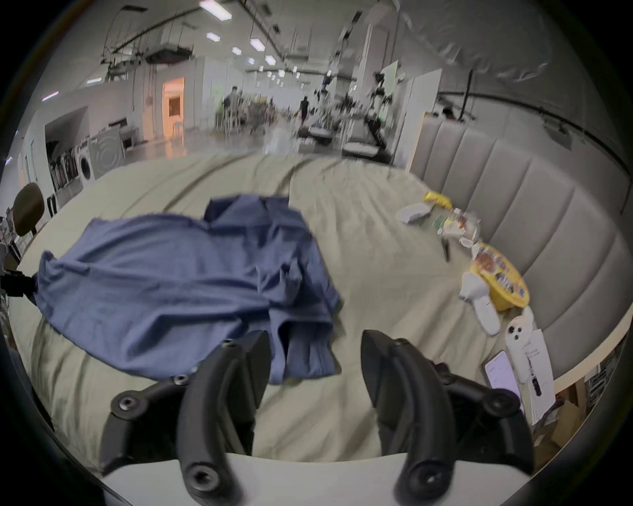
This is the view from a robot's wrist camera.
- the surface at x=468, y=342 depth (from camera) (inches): 8.3
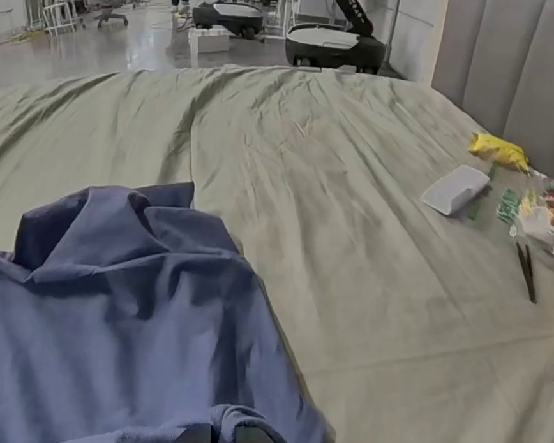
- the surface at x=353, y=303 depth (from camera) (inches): 11.8
